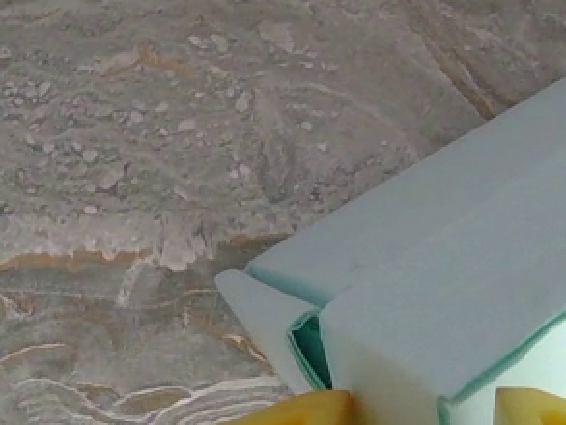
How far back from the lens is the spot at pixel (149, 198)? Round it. 20 centimeters
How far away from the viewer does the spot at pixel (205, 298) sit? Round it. 20 centimeters
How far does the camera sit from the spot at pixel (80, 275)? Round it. 20 centimeters
